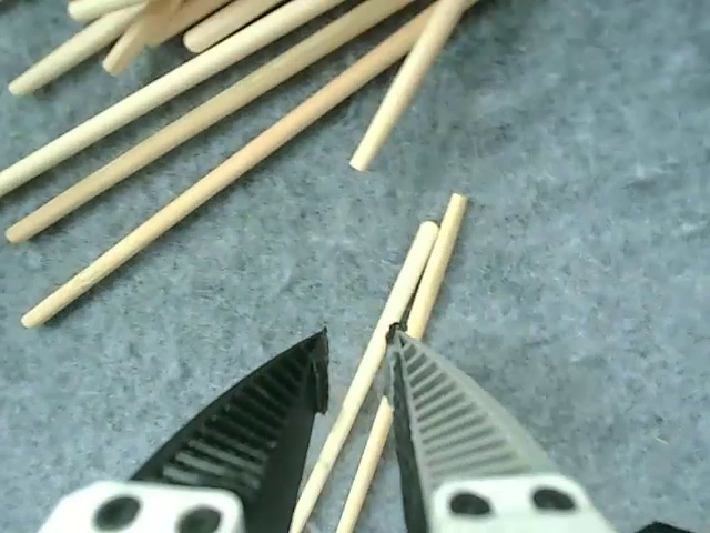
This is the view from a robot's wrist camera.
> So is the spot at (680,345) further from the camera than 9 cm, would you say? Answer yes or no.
yes
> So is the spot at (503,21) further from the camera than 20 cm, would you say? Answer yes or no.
no
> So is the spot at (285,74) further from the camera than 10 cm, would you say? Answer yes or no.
yes
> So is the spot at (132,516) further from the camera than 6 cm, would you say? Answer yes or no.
yes
